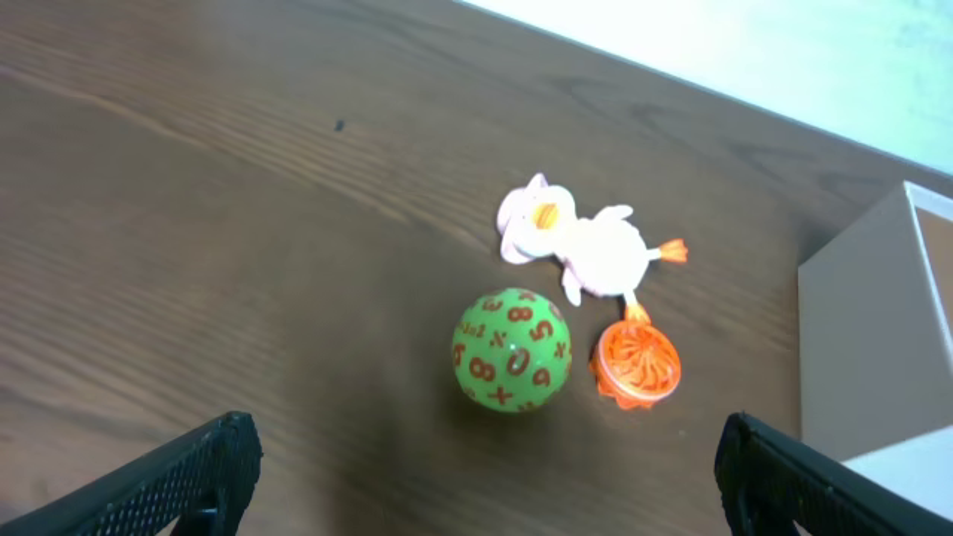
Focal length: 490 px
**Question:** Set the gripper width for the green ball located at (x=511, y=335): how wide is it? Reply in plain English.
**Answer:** The estimated width of the green ball located at (x=511, y=335) is 6 cm.

